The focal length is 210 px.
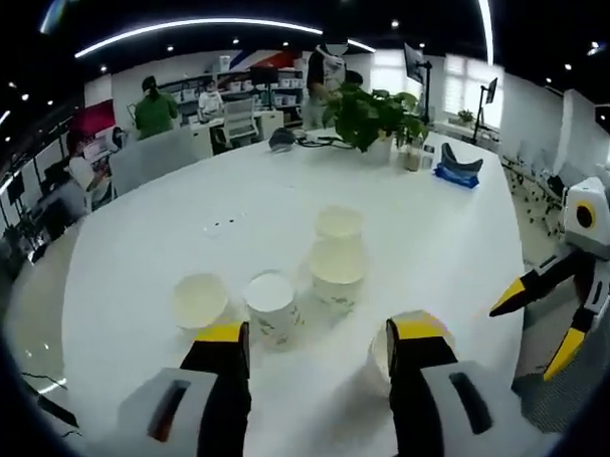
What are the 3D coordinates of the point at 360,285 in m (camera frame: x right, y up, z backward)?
(0.062, -0.065, -0.227)

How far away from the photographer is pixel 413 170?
686mm

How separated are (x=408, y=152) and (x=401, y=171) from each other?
0.083m

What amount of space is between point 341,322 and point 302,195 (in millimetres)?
363

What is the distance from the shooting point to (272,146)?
2.910ft

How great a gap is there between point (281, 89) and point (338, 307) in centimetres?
597.7

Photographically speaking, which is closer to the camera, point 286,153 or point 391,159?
point 391,159

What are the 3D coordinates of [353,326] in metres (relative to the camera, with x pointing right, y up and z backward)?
(0.062, -0.129, -0.251)

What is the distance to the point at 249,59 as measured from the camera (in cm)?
419.6

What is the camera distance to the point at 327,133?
119.9 cm

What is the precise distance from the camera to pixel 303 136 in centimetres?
106.0

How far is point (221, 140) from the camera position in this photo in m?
2.720

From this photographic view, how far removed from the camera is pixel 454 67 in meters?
3.105

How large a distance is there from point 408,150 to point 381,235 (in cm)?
46.2

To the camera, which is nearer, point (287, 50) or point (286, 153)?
point (286, 153)

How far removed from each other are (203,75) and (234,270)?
530.3 centimetres

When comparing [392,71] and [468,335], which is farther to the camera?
[392,71]

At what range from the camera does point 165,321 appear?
0.251 metres

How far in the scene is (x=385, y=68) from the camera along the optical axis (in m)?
4.418

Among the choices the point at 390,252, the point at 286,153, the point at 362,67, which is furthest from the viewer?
the point at 362,67

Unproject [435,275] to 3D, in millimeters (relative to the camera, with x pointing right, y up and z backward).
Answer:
(220, -82, -305)

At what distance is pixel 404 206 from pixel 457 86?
5.679 meters

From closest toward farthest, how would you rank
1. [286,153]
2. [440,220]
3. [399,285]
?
[399,285], [440,220], [286,153]
